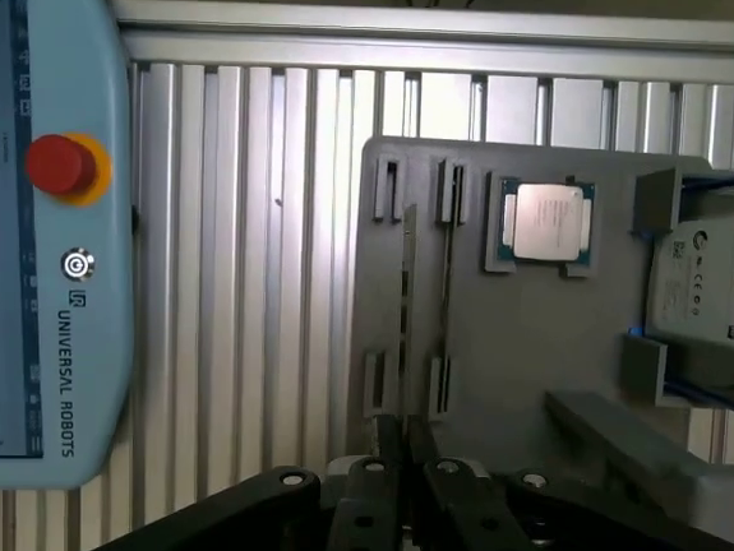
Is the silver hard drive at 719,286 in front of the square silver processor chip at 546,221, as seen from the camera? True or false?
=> True.
